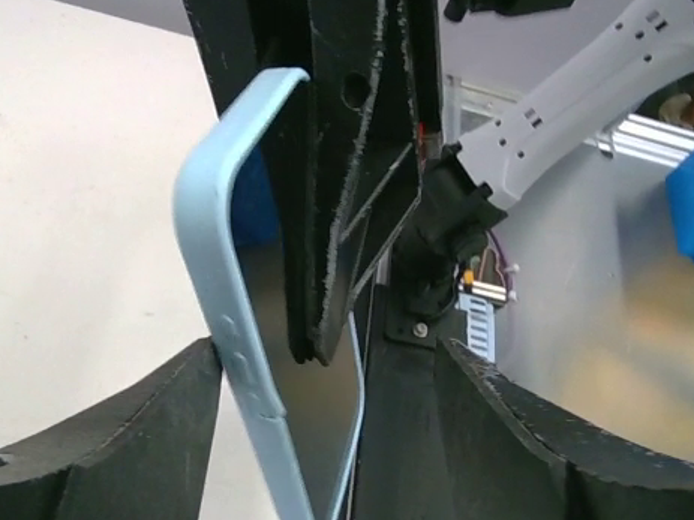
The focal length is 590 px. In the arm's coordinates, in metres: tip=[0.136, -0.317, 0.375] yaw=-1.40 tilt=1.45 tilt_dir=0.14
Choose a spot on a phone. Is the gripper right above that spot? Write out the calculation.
Phone: at (302, 409)
Where the gripper would land: (306, 391)
Error right in the picture ≈ -0.001 m
Error up in the picture ≈ -0.004 m
Picture right, in the arm's axes = (cos(yaw), sin(yaw)) = (cos(-1.40), sin(-1.40)) = (0.170, -0.985)
Picture up, in the arm's axes = (-sin(yaw), cos(yaw)) = (0.985, 0.170)
Move = error right × picture right + error up × picture up = -0.001 × (0.170, -0.985) + (-0.004) × (0.985, 0.170) = (-0.004, 0.000) m
New position = tip + move = (0.136, -0.317) + (-0.004, 0.000) = (0.132, -0.317) m
Length of the move = √((-0.004)² + 0.000²) = 0.004 m
Lined up (within 0.02 m)? 0.004 < 0.02, so yes
